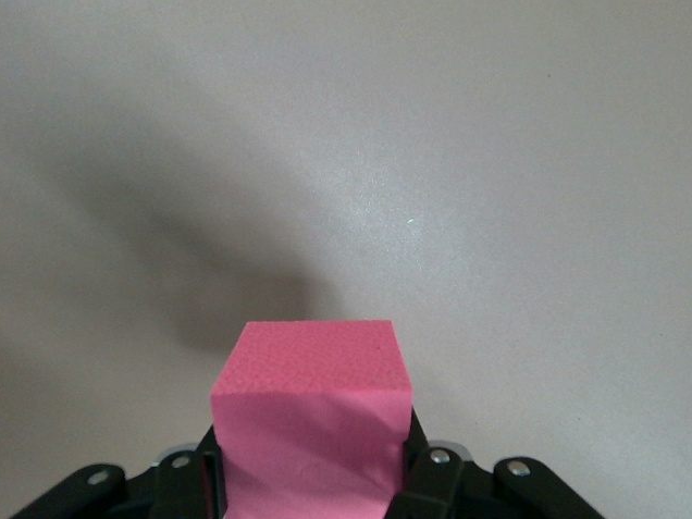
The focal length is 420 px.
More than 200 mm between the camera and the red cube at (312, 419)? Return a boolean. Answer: False
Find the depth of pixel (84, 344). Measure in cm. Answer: Roughly 24.7 cm.
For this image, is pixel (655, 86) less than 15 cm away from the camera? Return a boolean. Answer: False
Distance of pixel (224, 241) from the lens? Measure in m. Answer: It's roughly 0.247 m from the lens.
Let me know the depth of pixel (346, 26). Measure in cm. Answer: I'd say 23.7 cm.
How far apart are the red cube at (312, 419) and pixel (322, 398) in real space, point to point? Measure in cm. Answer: It comes to 0.7 cm.
